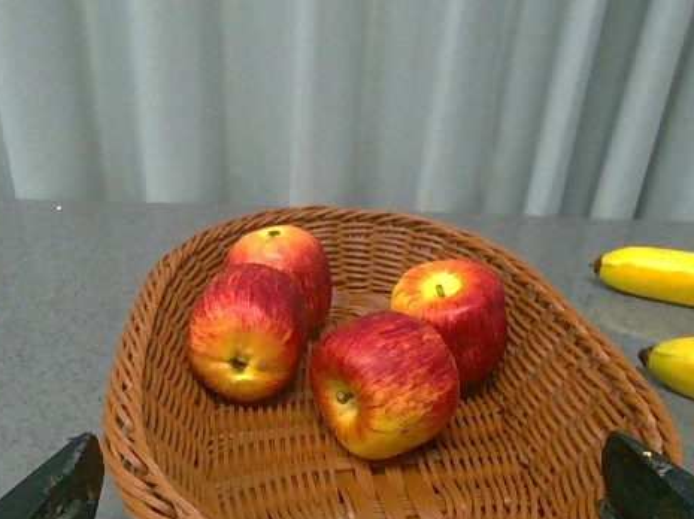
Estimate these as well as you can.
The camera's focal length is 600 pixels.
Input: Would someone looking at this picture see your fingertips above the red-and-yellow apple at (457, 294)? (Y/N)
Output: N
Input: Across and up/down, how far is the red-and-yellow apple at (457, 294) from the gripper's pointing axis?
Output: right by 8.0 centimeters / down by 7.7 centimeters
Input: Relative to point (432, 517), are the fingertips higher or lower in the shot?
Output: higher
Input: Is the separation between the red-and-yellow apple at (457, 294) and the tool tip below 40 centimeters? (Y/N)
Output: Y
